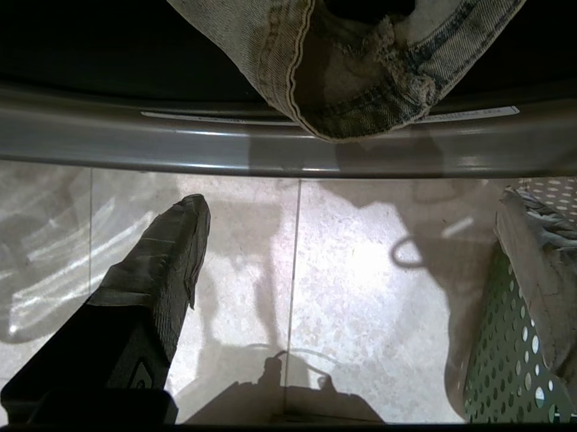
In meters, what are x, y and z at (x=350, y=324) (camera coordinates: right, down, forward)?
(0.098, 0.170, 0.600)

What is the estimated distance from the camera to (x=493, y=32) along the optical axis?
0.468ft

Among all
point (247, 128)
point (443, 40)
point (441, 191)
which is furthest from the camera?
point (441, 191)

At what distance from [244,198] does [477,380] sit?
424mm

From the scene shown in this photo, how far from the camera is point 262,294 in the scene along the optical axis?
620 mm

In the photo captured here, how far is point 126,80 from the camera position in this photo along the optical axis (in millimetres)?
222

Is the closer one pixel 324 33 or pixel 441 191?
pixel 324 33

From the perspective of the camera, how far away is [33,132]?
0.881ft

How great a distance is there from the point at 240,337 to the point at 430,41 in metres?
0.563

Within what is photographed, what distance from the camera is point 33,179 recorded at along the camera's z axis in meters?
0.666

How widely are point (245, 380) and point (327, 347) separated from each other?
5.76 inches

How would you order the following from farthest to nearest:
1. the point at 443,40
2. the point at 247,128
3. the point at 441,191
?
the point at 441,191, the point at 247,128, the point at 443,40

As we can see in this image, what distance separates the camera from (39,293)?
686 millimetres

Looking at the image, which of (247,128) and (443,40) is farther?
(247,128)

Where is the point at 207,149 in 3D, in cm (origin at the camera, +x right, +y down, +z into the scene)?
(-5.9, -4.9, 29.2)

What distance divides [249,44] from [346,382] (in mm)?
564

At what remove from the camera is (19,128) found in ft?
0.866

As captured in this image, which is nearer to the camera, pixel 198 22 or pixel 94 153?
pixel 198 22

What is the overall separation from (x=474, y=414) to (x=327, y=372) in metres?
0.219

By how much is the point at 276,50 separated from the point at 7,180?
690 mm

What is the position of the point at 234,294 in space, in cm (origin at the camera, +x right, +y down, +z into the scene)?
(-8.4, 12.5, 62.7)

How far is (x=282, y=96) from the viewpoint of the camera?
6.05 inches

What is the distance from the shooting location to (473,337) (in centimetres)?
56.9
